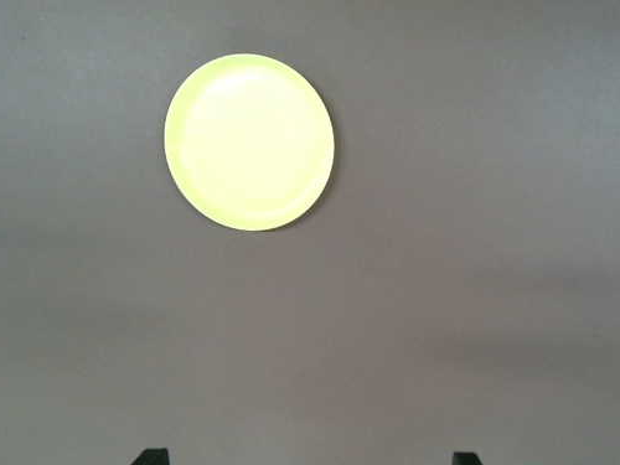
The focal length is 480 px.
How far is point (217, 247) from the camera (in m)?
0.57
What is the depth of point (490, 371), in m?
0.60
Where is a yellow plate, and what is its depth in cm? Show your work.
Location: (249, 132)
Opposite edges: (249, 55), (249, 230)
Span in the image = 230 - 55 = 175 px
True span: about 18.6 cm
Depth = focal length * true span / span in the image = 480 * 18.6 / 175 = 51.0 cm
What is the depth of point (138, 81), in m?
0.52
